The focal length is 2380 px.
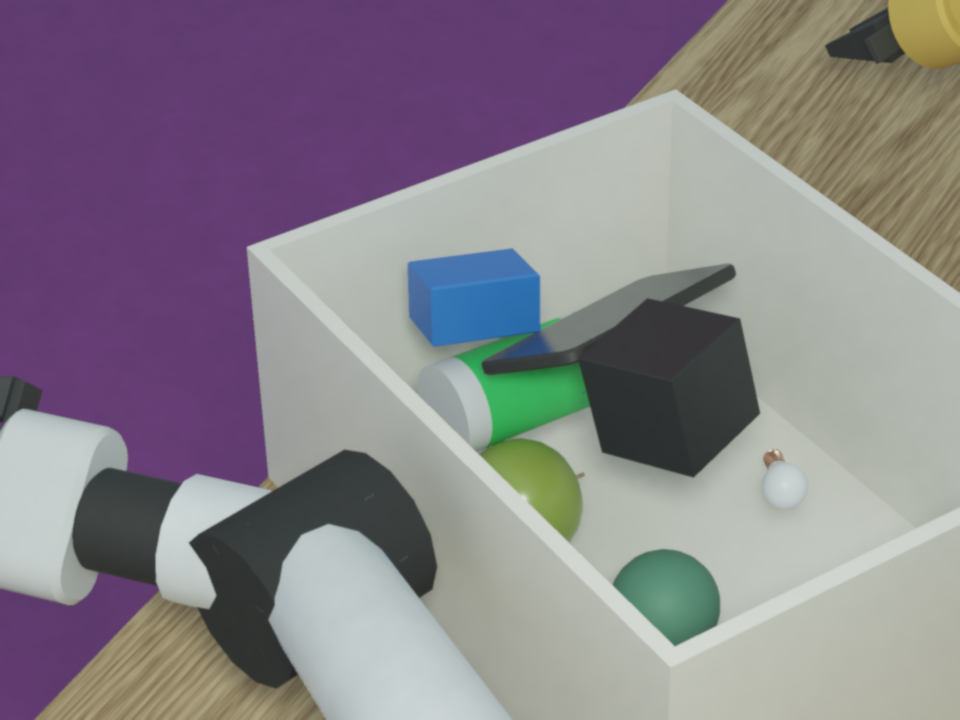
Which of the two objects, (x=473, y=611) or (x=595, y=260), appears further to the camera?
(x=595, y=260)

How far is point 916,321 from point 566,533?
22.8 centimetres

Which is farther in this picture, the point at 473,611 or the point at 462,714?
the point at 473,611

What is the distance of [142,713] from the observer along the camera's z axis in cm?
129.2

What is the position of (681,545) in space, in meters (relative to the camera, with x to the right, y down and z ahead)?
(0.117, 0.108, 1.387)

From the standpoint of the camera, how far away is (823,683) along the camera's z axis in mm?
1153

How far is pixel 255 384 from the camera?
3.002 metres

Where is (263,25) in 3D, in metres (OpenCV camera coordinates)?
(-0.338, -0.522, 3.720)

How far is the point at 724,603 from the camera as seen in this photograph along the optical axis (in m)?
1.348

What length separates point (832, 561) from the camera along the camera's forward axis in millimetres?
1374

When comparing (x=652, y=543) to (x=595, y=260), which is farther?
(x=595, y=260)

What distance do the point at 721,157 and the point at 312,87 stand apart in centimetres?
219.0

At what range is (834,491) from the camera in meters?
1.422

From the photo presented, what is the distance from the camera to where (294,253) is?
4.438 feet

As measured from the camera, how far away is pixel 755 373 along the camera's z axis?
1.488 m

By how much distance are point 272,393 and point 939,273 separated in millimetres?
485

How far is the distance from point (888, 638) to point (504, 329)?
29.9cm
